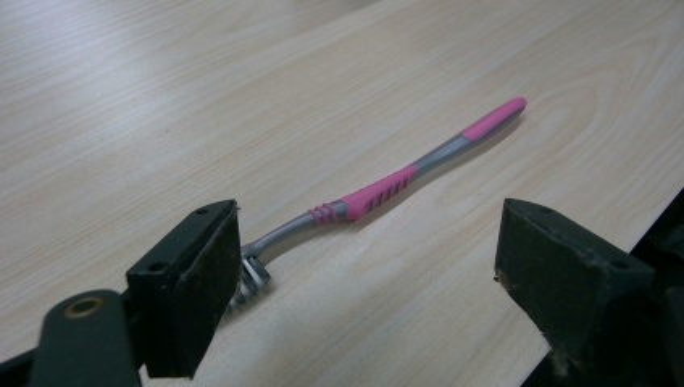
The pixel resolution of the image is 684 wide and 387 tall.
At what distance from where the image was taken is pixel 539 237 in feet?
0.259

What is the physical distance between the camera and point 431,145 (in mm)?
179

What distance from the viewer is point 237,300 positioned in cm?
13.3

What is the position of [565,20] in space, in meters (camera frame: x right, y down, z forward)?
(0.157, -0.122, 0.244)

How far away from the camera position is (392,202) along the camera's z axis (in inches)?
6.28

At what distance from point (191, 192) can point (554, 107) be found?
7.79 inches

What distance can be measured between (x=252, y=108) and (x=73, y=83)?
0.108 metres

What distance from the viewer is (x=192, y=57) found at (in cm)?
21.3

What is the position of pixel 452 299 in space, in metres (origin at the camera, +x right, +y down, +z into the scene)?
(0.043, 0.041, 0.135)

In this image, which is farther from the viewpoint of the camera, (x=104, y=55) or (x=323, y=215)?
(x=104, y=55)

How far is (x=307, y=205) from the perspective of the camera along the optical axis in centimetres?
15.7

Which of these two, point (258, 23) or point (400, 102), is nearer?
point (400, 102)

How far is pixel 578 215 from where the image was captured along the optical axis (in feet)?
0.517

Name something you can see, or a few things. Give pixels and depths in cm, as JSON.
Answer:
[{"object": "toothbrush", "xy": [378, 194], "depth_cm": 15.4}]

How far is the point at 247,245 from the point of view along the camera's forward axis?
0.141 m

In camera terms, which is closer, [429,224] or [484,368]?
[484,368]

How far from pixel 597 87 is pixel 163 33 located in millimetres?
272

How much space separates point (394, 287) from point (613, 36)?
9.37 inches
